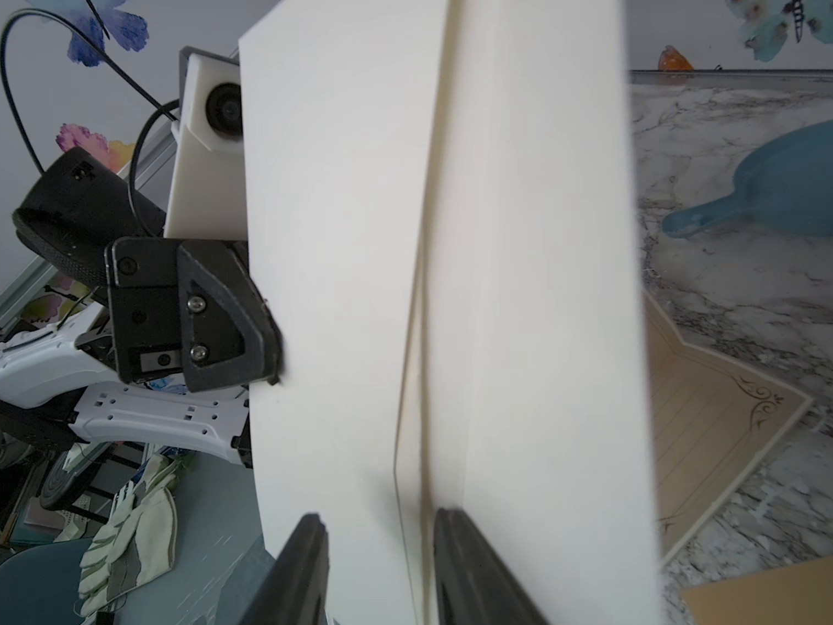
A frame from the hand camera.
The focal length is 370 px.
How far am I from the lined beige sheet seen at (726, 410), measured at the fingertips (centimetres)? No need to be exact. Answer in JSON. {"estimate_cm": 38}
